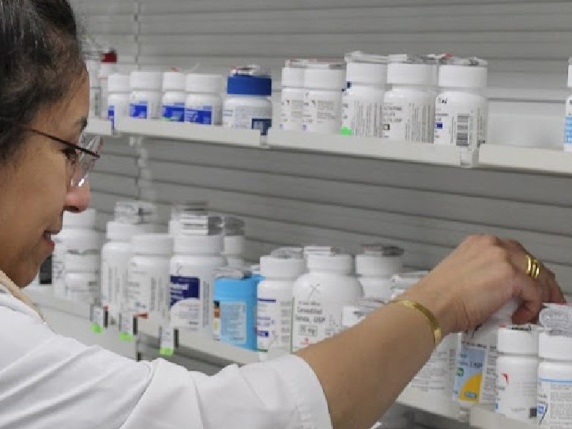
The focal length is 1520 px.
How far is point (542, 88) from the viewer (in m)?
2.71

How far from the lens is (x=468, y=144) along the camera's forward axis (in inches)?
89.3

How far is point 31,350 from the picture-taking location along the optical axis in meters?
1.62

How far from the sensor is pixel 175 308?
2.95 metres

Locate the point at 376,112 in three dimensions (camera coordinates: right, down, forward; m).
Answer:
(0.15, -0.16, 2.45)

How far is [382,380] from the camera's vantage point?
190 centimetres

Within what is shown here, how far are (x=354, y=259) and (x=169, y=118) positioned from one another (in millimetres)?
566

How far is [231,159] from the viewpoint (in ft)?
11.5

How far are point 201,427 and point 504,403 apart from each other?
671mm

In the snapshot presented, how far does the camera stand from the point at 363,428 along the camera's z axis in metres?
1.86

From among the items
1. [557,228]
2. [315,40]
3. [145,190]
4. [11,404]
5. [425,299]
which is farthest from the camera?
[145,190]

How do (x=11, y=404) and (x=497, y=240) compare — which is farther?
(x=497, y=240)

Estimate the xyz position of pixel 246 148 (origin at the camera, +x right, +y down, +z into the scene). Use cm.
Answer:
(-9, -15, 346)

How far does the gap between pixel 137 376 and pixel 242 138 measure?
1.18 meters

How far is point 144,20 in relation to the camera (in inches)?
148

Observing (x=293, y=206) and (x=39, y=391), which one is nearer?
(x=39, y=391)

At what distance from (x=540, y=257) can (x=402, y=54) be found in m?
0.53

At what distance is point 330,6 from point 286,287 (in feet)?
2.43

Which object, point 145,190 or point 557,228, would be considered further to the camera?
point 145,190

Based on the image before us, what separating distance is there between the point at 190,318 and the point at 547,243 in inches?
27.6

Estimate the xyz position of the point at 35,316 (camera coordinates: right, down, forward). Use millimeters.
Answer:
(-288, 117, 1750)

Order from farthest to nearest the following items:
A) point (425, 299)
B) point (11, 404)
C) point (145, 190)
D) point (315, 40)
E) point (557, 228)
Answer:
point (145, 190) > point (315, 40) > point (557, 228) > point (425, 299) > point (11, 404)

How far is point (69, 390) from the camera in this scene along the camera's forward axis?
1.62 m
